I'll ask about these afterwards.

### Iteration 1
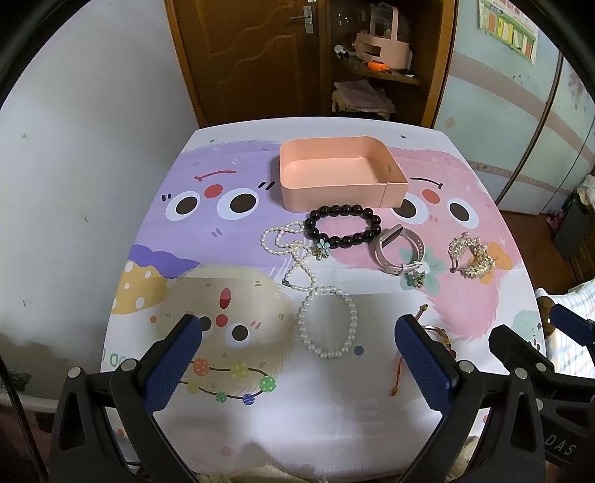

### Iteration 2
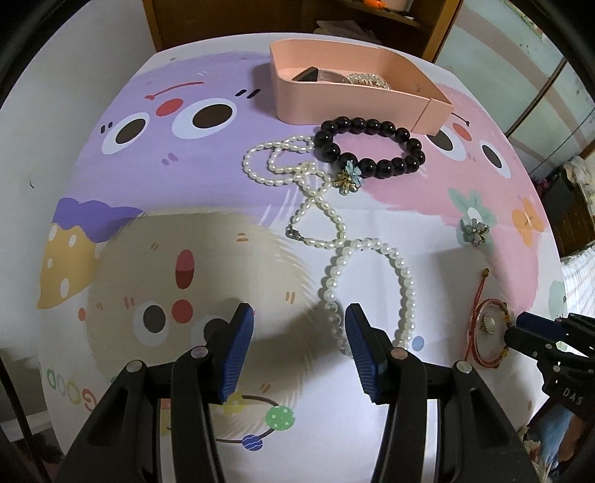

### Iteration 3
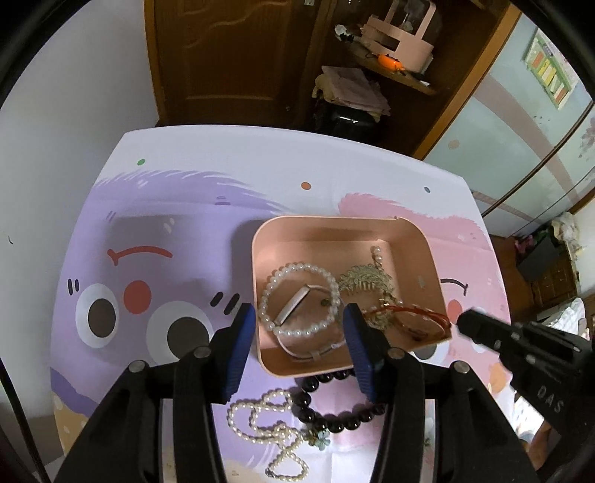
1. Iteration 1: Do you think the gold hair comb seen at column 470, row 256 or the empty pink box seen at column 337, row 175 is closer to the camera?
gold hair comb
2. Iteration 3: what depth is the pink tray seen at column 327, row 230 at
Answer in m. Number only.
0.220
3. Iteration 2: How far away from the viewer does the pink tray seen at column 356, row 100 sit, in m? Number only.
0.159
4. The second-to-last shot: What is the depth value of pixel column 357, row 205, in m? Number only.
0.158
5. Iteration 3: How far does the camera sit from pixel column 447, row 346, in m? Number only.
0.217
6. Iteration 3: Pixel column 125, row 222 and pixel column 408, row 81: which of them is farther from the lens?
pixel column 408, row 81
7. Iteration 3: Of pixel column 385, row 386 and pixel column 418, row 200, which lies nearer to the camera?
pixel column 385, row 386
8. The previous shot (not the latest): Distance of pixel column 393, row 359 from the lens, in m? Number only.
0.071
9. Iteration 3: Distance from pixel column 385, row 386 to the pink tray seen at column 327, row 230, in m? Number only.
0.167
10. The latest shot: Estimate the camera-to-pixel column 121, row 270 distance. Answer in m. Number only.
0.185
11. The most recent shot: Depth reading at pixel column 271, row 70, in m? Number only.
0.939
